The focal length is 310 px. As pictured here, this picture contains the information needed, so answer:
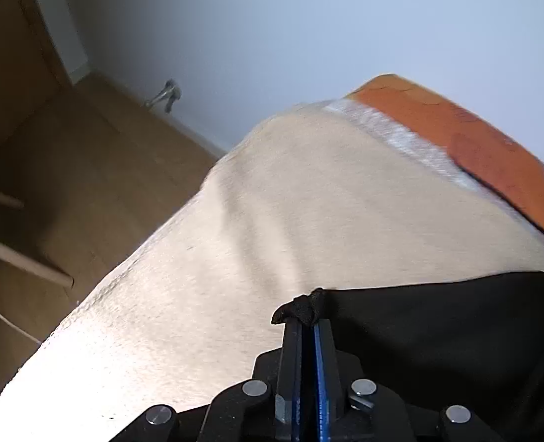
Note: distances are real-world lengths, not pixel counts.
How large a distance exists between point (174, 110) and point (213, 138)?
0.16m

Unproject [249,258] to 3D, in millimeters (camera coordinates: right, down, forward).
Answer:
(-10, 17, 138)

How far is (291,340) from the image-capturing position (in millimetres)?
99

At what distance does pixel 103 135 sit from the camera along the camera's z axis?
0.80 m

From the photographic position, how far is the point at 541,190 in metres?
0.17

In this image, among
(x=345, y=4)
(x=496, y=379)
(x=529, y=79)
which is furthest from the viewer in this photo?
(x=345, y=4)

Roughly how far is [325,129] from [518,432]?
20.4 cm

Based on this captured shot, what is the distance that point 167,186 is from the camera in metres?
0.67

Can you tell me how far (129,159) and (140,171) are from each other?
0.07 metres

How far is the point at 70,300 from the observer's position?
0.56 meters

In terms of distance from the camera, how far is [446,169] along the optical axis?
16.6 centimetres

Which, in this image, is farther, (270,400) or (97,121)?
(97,121)

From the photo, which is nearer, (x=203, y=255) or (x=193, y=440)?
(x=193, y=440)

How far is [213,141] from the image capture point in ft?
2.15

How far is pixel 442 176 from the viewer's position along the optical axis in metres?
0.16

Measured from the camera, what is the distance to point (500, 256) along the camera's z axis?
0.427 ft

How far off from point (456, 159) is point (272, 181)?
0.411 ft

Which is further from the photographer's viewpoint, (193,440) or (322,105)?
(322,105)

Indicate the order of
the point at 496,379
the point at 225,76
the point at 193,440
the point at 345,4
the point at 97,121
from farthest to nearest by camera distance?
the point at 97,121 → the point at 225,76 → the point at 345,4 → the point at 496,379 → the point at 193,440

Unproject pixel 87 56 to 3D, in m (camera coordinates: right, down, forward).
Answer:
(-0.742, -0.665, 0.923)

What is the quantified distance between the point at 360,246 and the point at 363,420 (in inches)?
3.44

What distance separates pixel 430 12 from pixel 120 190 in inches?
28.05

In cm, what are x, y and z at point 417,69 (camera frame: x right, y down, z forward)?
(12.9, -14.3, 23.4)
